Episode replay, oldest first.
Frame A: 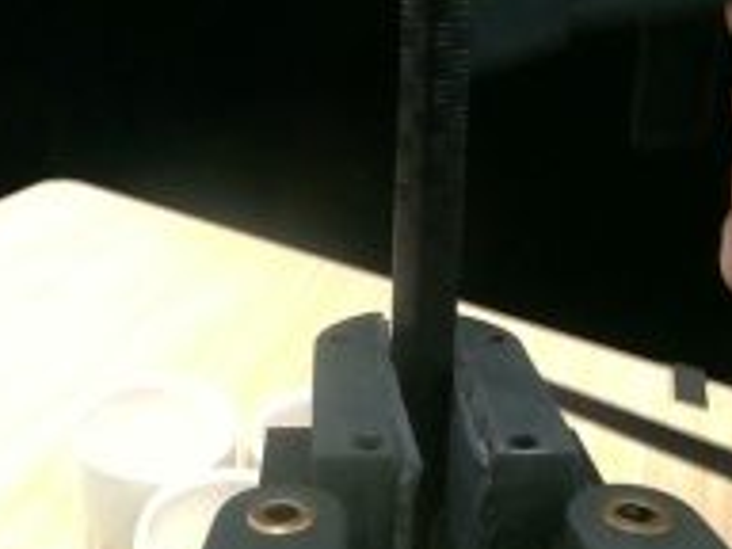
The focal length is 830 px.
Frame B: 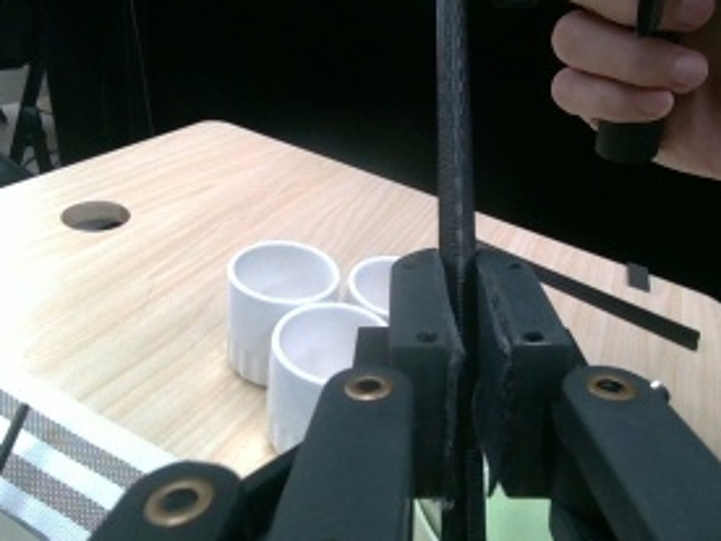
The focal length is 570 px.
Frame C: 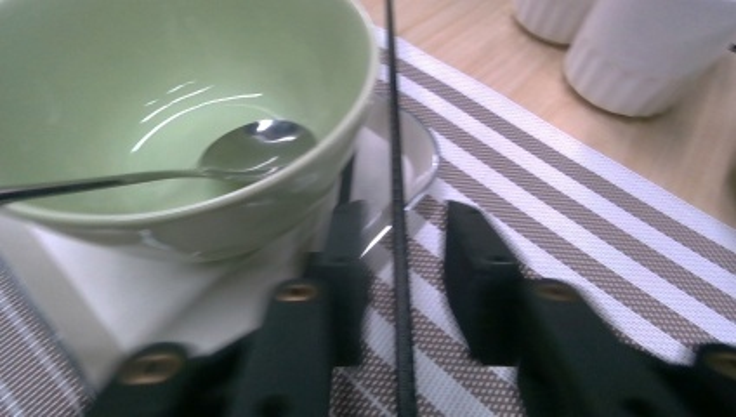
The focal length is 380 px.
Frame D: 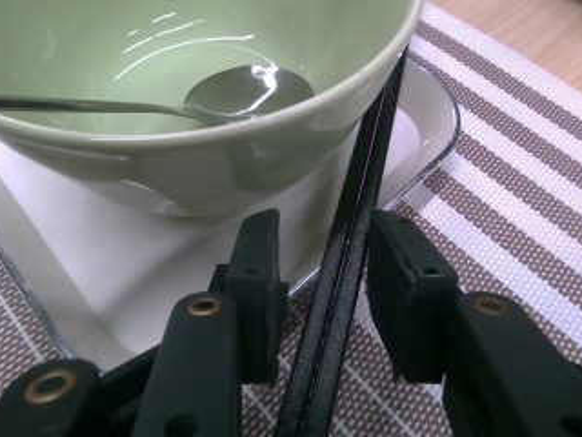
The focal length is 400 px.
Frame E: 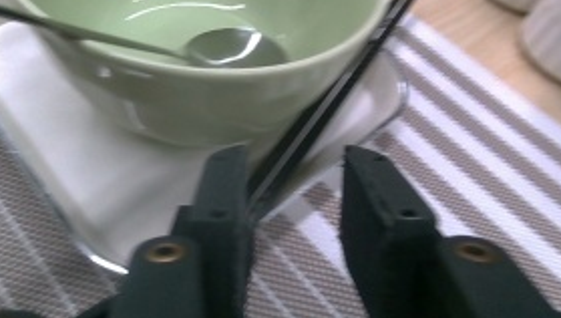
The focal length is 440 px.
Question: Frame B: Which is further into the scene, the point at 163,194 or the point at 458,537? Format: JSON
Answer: {"result": "point at 163,194"}

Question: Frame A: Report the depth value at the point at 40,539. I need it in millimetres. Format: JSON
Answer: {"result_mm": 340}

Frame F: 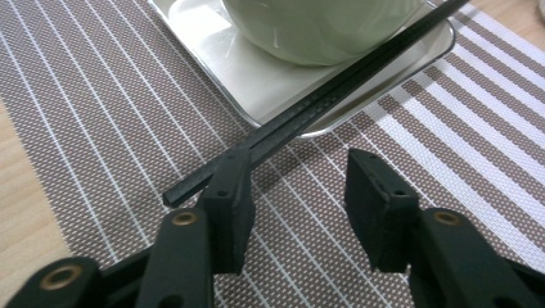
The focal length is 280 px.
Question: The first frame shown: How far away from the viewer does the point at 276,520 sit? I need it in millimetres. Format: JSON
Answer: {"result_mm": 69}

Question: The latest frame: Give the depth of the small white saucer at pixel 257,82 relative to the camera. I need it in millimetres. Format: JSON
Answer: {"result_mm": 159}

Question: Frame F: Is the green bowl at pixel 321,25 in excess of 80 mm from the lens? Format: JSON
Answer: {"result": true}

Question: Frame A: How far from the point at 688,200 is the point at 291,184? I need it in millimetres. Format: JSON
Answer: {"result_mm": 595}

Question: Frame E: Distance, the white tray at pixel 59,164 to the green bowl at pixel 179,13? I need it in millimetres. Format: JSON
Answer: {"result_mm": 85}

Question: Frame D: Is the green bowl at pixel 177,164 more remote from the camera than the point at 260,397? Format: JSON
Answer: {"result": false}

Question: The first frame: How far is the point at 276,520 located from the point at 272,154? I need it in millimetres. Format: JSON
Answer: {"result_mm": 1291}

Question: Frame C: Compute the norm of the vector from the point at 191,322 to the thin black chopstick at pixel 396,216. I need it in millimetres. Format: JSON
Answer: {"result_mm": 87}

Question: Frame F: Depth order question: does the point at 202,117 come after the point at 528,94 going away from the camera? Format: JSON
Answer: {"result": false}

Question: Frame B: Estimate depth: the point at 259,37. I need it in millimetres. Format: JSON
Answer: {"result_mm": 1359}

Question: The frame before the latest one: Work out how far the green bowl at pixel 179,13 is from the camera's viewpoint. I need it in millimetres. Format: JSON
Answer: {"result_mm": 191}

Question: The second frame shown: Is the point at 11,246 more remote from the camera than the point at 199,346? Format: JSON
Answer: {"result": true}

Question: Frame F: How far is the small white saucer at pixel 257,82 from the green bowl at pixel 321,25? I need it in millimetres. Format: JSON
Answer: {"result_mm": 55}

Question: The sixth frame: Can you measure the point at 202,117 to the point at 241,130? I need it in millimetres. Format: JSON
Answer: {"result_mm": 22}

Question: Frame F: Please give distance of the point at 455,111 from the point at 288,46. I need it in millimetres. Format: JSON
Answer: {"result_mm": 108}

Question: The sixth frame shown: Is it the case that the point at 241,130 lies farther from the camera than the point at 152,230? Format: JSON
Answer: {"result": true}

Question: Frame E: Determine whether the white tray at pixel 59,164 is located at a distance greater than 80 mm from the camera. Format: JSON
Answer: {"result": true}

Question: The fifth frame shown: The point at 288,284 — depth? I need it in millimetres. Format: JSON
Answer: {"result_mm": 150}

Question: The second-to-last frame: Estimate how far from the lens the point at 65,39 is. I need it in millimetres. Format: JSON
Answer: {"result_mm": 100}

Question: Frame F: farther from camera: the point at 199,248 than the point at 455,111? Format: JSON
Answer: {"result": false}

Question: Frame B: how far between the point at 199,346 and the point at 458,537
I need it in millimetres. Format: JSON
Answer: {"result_mm": 301}

